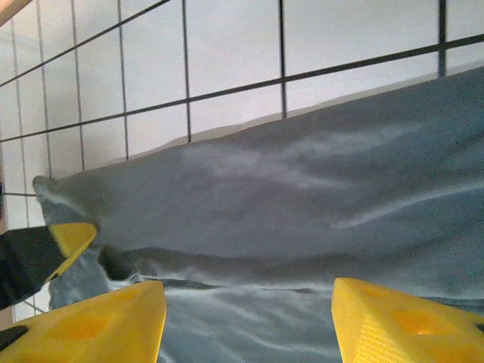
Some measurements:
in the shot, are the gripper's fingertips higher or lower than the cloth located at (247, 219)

The gripper's fingertips are lower in the shot.

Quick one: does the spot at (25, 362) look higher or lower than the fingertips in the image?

In the image, the spot at (25, 362) appears lower than the fingertips.

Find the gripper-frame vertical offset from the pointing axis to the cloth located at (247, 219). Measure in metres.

It's 0.063 m down.

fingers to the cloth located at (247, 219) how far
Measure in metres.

The gap is 0.154 m.

